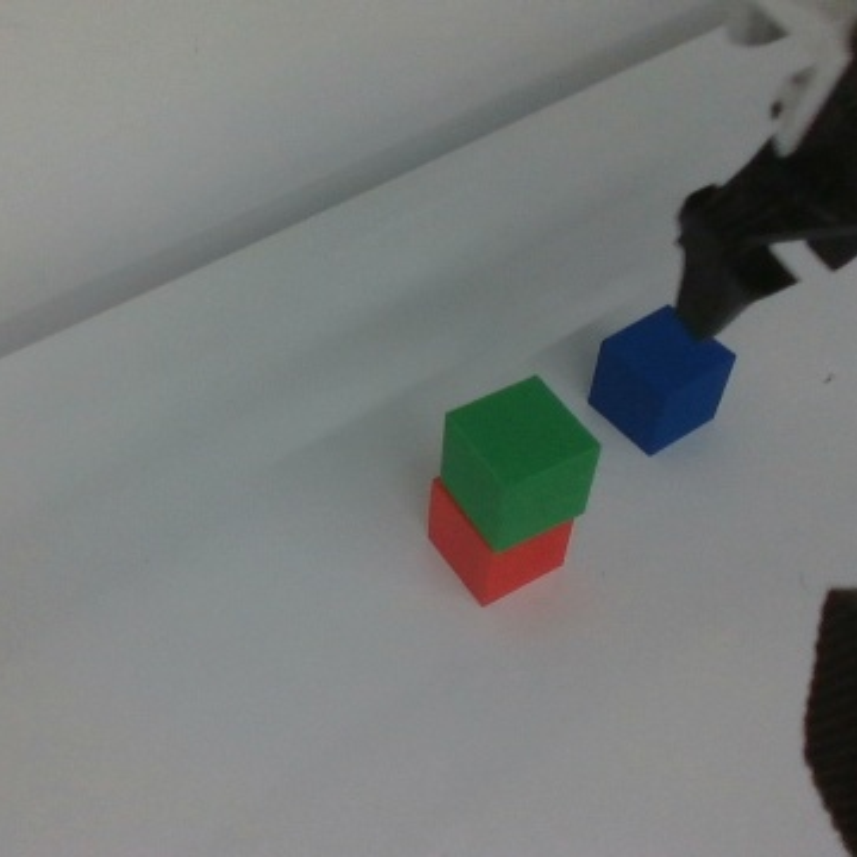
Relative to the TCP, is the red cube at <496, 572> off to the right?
Yes
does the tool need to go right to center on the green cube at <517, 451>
Yes
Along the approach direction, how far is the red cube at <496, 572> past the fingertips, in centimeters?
Around 34.1 centimetres
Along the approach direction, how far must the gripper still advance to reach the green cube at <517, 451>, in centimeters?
Around 32.1 centimetres
